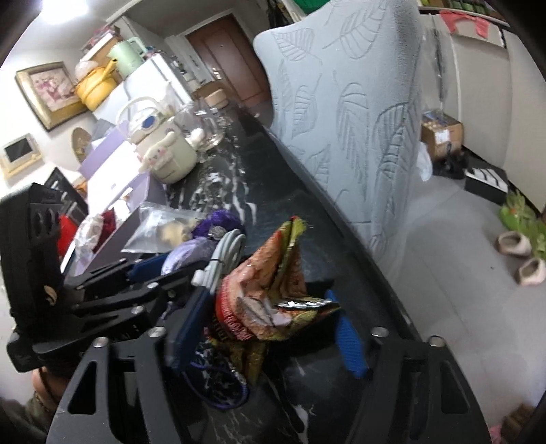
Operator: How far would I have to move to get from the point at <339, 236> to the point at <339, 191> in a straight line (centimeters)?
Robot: 21.6 cm
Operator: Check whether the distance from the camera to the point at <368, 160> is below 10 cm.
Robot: nope
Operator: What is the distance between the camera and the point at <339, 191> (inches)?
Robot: 13.7 in or so.
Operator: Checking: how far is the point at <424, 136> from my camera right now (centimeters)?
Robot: It's 94.7 cm away.
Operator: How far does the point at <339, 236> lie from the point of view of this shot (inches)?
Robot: It's roughly 6.2 in from the lens.
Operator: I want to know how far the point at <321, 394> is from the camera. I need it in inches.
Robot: The camera is 3.6 in from the point at <321, 394>.
